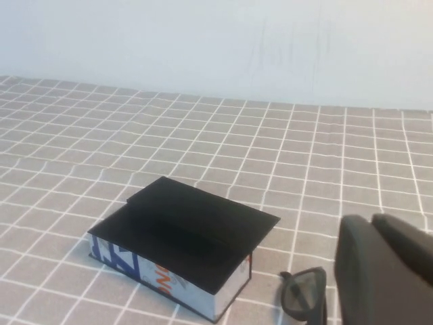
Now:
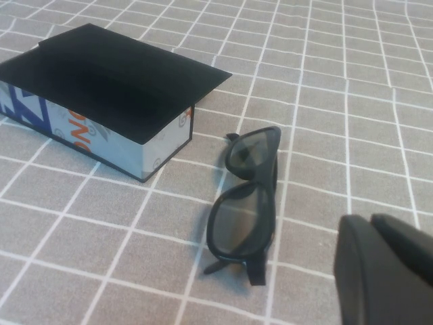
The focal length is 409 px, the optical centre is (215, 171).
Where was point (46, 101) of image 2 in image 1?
[137, 256]
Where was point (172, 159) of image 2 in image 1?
[237, 299]
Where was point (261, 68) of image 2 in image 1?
[305, 201]
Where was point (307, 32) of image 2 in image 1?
[343, 160]
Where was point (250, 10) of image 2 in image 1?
[291, 141]
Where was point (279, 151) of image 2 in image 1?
[327, 287]
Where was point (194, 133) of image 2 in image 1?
[253, 271]
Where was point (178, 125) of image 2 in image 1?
[240, 271]
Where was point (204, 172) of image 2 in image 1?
[264, 312]
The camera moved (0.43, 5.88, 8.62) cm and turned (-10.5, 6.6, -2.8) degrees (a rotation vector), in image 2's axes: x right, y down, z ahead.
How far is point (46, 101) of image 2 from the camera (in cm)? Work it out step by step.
Same point in image 1: (137, 256)
Lens distortion: small
With the camera's turn undone = (137, 256) rotated by (10.5, -6.6, 2.8) degrees = (87, 176)
Shift in y = 176 - 101 = 75 px
Pixels from centre = 176 - 171 = 5 px
Depth = (focal length * move down - pixels from centre * move ahead) / shift = (409 * 5.88 - 5 * 8.62) / 75 = (2404.92 - 43.1) / 75 = 2361.82 / 75 = 31.5 cm
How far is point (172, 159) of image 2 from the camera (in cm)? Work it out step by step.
Same point in image 1: (237, 299)
Lens distortion: small
With the camera's turn undone = (237, 299) rotated by (10.5, -6.6, 2.8) degrees = (186, 220)
Shift in y = 220 - 159 = 61 px
Pixels from centre = 220 - 171 = 49 px
Depth = (focal length * move down - pixels from centre * move ahead) / shift = (409 * 5.88 - 49 * 8.62) / 61 = (2404.92 - 422.38) / 61 = 1982.54 / 61 = 32.5 cm
